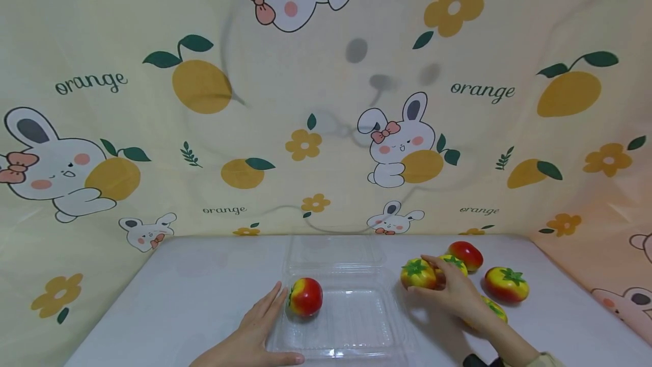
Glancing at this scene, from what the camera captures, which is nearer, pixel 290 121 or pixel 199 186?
pixel 290 121

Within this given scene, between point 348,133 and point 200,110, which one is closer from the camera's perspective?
point 200,110

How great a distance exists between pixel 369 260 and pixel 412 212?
0.565 ft

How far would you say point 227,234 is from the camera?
0.660 m

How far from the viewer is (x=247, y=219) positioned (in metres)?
0.620

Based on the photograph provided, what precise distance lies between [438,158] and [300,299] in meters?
0.404

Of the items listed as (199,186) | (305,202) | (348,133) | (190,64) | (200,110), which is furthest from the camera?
(305,202)

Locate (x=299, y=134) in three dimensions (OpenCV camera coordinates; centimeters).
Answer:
(-3.8, -10.0, 44.9)

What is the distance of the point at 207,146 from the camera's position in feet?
1.475

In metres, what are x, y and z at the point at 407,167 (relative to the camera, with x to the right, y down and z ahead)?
(0.183, -0.037, 0.514)

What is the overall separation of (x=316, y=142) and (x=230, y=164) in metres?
0.178

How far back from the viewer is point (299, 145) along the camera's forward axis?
465 millimetres

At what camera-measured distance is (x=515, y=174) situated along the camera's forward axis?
539mm

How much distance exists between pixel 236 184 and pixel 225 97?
0.654ft

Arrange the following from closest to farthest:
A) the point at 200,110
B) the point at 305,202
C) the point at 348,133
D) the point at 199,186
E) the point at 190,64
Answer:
the point at 190,64, the point at 200,110, the point at 348,133, the point at 199,186, the point at 305,202

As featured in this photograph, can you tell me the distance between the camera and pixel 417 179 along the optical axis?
0.535 metres

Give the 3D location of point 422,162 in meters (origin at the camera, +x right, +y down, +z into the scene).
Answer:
(0.210, -0.048, 0.502)

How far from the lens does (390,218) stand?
0.642m

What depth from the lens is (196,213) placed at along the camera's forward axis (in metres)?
0.584

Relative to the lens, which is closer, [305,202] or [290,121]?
[290,121]

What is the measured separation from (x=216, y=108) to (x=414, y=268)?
1.550 feet

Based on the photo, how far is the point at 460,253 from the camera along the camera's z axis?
0.559 m

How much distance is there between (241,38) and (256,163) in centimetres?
23.4
